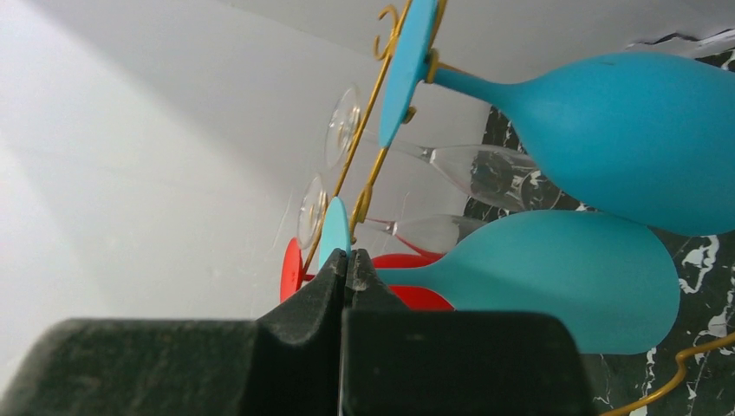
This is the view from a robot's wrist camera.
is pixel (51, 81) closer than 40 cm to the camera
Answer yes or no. No
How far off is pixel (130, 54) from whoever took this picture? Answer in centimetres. Roughly 54.9 cm
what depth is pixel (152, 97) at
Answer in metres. Roughly 0.567 m
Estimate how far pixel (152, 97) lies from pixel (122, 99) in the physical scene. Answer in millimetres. Roughly 41 mm
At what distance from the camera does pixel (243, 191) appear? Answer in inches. Roughly 24.5 in
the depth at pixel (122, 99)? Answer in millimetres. Roughly 556 mm
